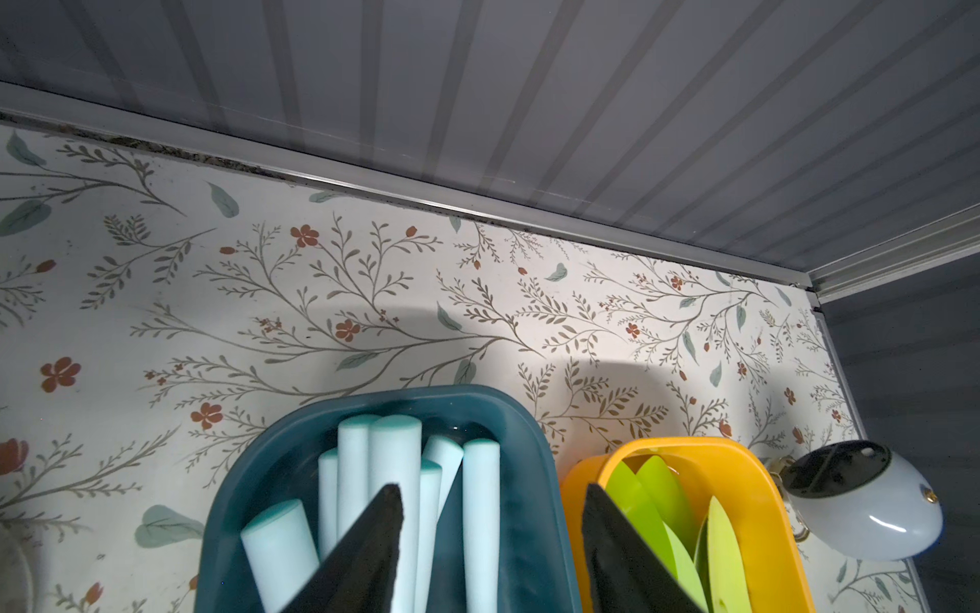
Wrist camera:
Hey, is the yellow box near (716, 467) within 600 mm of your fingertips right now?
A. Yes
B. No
A.
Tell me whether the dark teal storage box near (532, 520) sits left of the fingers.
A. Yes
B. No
B.
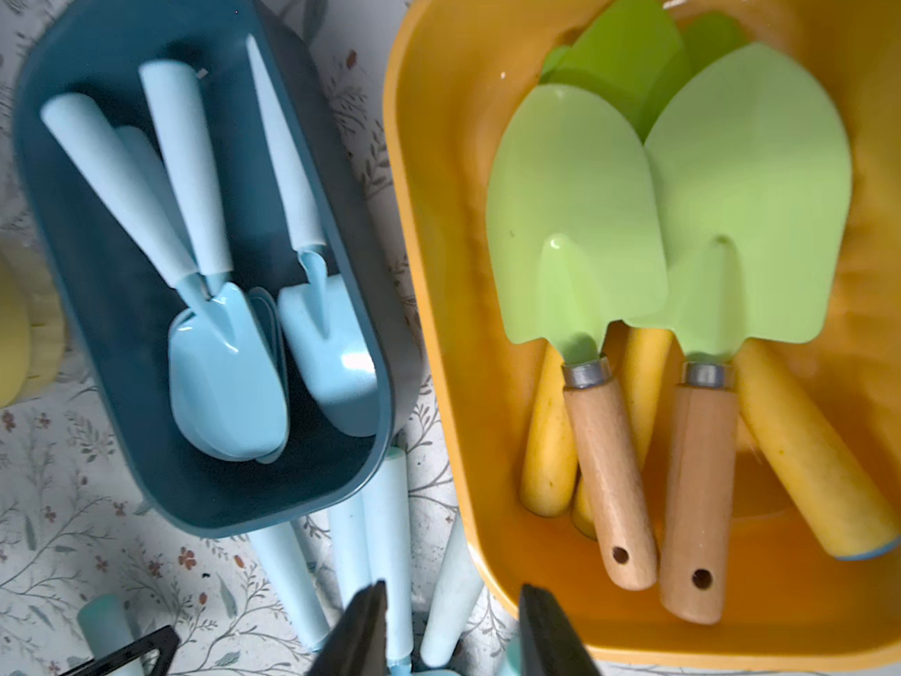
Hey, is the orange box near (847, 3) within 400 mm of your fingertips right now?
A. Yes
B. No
A.
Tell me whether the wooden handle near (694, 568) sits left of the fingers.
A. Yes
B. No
B.
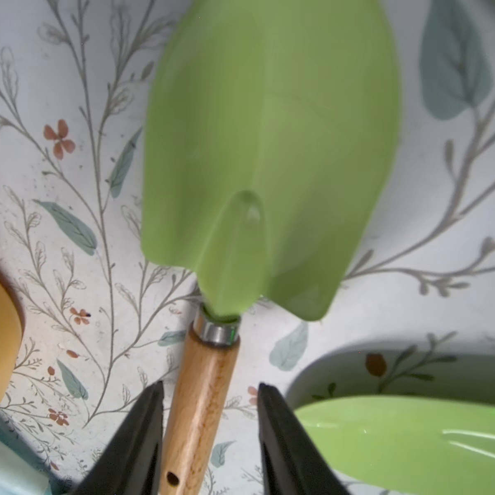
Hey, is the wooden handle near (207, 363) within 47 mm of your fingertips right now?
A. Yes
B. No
A.
